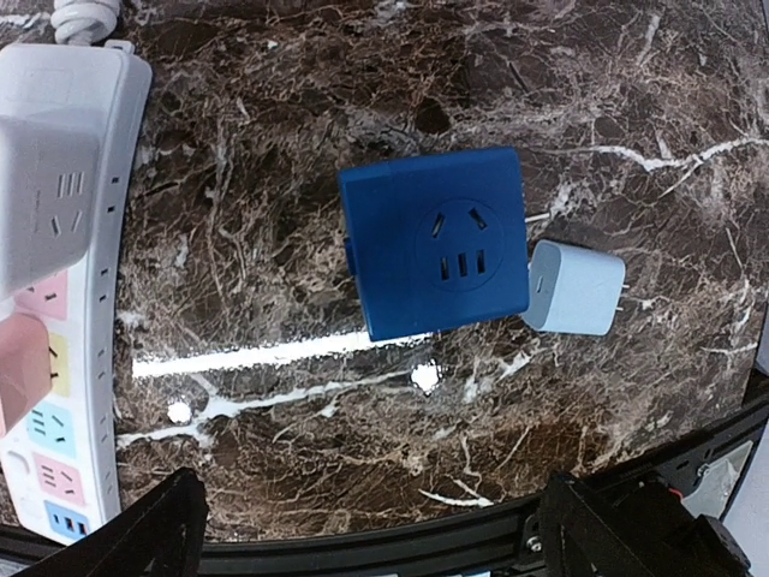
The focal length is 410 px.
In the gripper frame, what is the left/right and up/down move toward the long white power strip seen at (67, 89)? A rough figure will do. 5 inches left and 4 inches up.
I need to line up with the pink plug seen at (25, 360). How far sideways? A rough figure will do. 6 inches left.
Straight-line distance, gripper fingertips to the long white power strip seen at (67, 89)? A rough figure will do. About 7 inches.
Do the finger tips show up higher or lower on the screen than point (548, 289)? Lower.
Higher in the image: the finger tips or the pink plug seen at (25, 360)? The pink plug seen at (25, 360).
